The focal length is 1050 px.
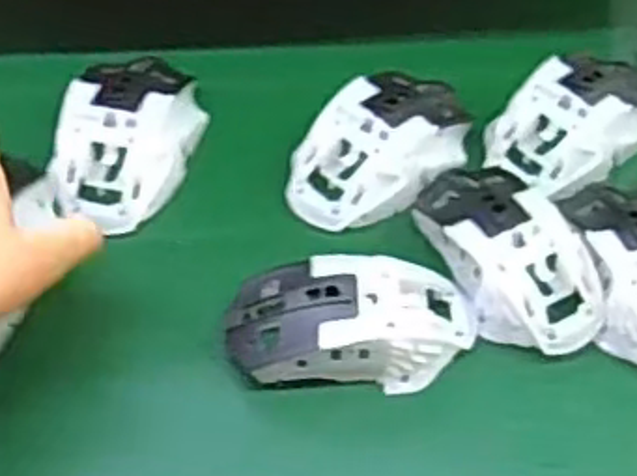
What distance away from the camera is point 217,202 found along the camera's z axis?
564 mm

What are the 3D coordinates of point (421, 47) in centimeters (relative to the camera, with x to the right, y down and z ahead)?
(6.2, -11.5, 64.4)

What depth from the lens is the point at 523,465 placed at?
46.5cm

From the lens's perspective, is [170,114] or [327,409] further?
[170,114]

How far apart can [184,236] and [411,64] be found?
0.19 meters

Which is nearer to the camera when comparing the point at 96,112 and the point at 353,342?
the point at 353,342

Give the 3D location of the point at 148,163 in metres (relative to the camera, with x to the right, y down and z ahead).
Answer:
(-0.088, -0.038, 0.557)

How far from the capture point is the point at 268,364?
487 millimetres

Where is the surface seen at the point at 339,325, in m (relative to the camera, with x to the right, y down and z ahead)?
(0.009, 0.040, 0.478)

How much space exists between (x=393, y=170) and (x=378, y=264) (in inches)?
2.77

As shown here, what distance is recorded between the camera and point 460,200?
52.7cm

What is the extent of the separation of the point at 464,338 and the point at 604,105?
163mm

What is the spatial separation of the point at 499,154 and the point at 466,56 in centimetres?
9.7

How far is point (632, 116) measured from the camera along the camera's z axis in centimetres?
58.2

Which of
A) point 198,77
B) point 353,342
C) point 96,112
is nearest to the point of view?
point 353,342

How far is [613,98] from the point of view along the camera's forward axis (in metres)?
0.57

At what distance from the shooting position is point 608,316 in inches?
19.75

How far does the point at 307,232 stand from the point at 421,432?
127 millimetres

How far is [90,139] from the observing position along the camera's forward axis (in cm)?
55.4

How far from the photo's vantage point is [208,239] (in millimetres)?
545

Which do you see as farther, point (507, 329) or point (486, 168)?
point (486, 168)

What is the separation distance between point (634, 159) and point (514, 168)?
0.235 feet

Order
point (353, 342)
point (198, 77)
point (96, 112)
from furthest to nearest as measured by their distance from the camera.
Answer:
1. point (198, 77)
2. point (96, 112)
3. point (353, 342)
